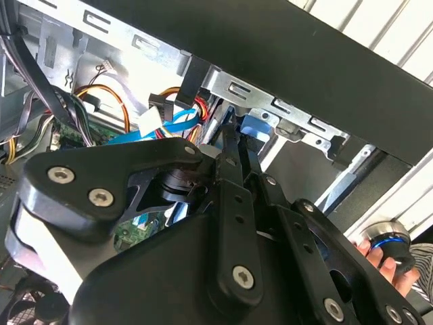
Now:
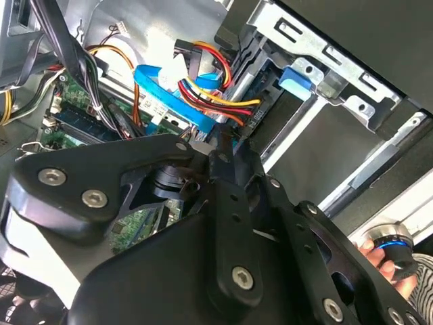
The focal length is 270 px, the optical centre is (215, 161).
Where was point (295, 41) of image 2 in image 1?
[245, 98]
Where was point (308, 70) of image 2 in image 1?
[264, 116]
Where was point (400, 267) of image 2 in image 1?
[400, 262]
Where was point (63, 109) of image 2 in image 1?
[62, 145]
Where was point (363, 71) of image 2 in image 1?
[310, 116]
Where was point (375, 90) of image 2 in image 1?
[324, 130]
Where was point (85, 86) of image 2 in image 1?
[77, 129]
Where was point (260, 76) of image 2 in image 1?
[226, 120]
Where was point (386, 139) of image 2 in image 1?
[342, 169]
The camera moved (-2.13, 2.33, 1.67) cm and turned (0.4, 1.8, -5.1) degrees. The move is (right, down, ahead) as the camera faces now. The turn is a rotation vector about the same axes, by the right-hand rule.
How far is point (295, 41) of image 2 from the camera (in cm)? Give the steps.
Same point in image 1: (245, 98)
Lens distortion: small
Corrected for the turn = (245, 98) rotated by (-0.4, -1.8, 5.1) degrees = (242, 103)
Parallax in y = 103 − 41 = 62 px
Pixels from centre = 103 − 161 = -58 px
Depth = (focal length × move down − pixels from centre × move ahead) / parallax = (270 × 2.33 − (-58) × 1.67) / 62 = (629.1 − (-96.86)) / 62 = 725.96 / 62 = 11.7 cm
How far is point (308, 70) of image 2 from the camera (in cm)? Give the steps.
Same point in image 1: (264, 116)
Lens distortion: small
Corrected for the turn = (264, 116) rotated by (-0.4, -1.8, 5.1) degrees = (259, 122)
Parallax in y = 122 − 70 = 52 px
Pixels from centre = 122 − 161 = -39 px
Depth = (focal length × move down − pixels from centre × move ahead) / parallax = (270 × 2.33 − (-39) × 1.67) / 52 = (629.1 − (-65.13)) / 52 = 694.23 / 52 = 13.4 cm
